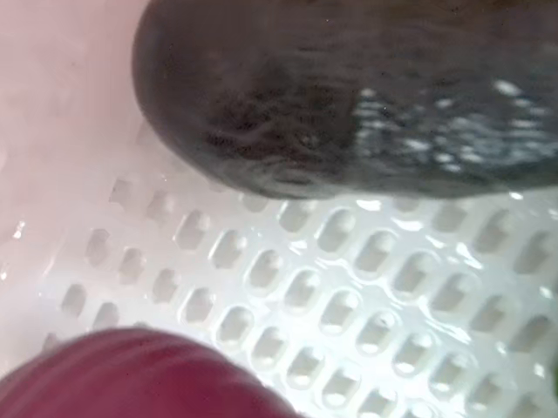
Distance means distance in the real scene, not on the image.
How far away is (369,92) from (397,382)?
93 mm

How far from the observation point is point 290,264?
15.0 cm

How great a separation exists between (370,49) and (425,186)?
0.02 m

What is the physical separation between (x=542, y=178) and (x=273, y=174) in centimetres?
3.9

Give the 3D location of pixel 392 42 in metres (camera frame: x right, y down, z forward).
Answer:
(0.015, -0.022, 0.086)

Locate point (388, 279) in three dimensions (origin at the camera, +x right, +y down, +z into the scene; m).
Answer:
(0.024, 0.015, 0.150)

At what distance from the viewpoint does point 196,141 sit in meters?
0.09

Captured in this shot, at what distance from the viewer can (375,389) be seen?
161mm

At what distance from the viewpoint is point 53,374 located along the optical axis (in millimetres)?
73

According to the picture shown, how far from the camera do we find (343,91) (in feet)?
0.28

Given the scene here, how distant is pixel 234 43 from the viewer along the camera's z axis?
8.7cm

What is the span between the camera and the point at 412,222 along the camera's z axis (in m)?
0.14

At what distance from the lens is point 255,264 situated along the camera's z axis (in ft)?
0.49

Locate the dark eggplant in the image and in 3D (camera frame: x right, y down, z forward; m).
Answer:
(526, 77), at (0.032, -0.017, 0.088)
